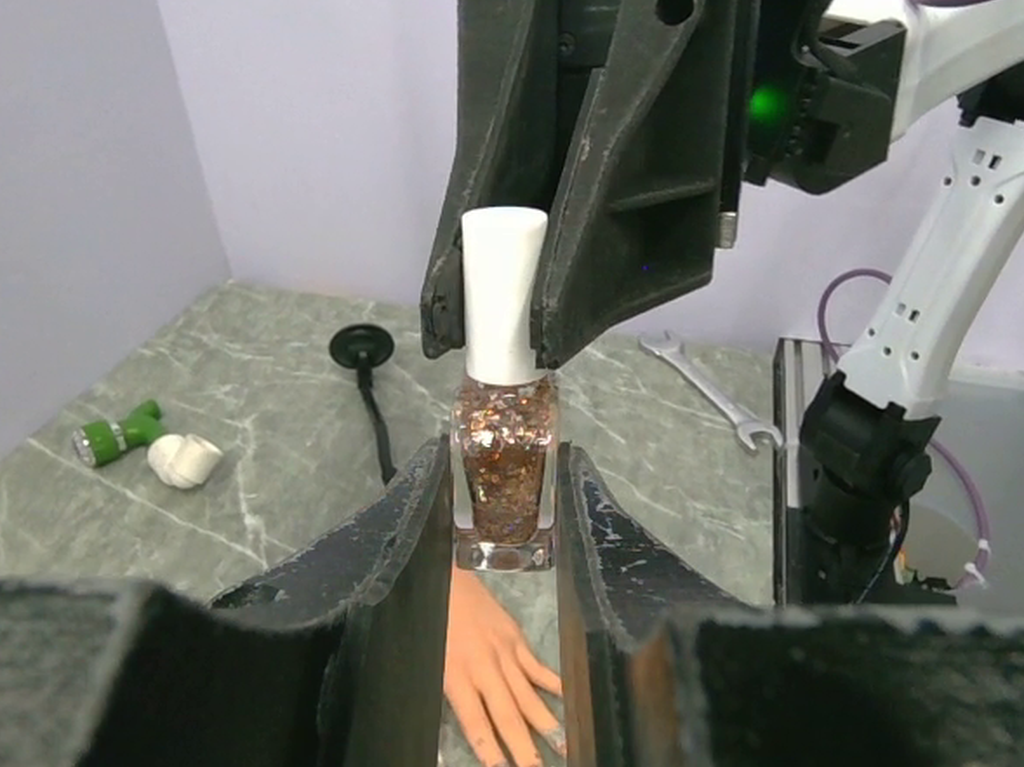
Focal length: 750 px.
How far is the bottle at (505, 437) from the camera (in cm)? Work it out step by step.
Physical span ≈ 7.2 cm
Edges: (505, 207), (505, 571)
Span in pixels = 571 - 207 = 364 px
Distance from the camera = focal length · physical span / span in pixels = 750 · 7.2 / 364 = 14.8 cm
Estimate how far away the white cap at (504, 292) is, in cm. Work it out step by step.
Physical span ≈ 3.2 cm
Edges: (504, 207), (504, 385)
Span in pixels = 385 - 207 = 178 px
Distance from the camera = focal length · physical span / span in pixels = 750 · 3.2 / 178 = 13.5 cm
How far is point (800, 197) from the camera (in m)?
0.762
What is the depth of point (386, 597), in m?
0.078
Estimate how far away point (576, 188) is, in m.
0.138
